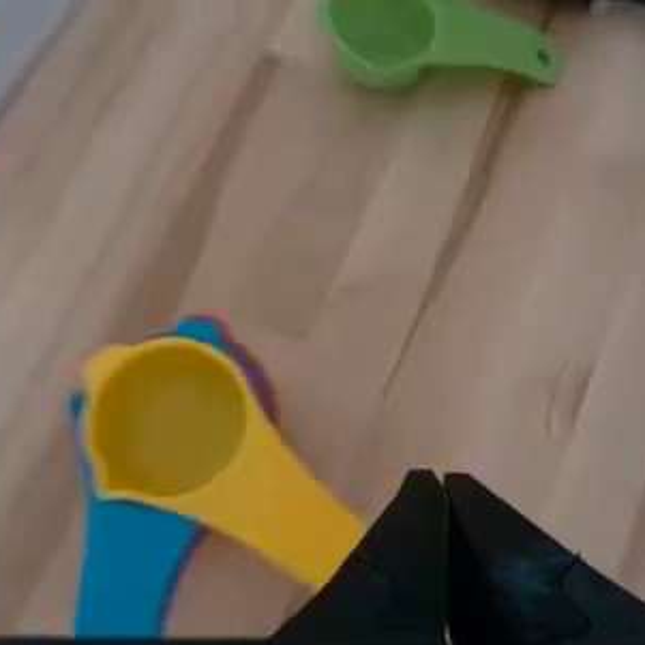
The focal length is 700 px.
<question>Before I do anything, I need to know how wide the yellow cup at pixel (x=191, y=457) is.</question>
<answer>around 0.055 metres</answer>
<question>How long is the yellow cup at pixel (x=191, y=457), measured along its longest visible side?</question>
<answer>around 0.104 metres</answer>
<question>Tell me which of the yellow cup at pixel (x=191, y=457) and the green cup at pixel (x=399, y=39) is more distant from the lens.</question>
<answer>the green cup</answer>
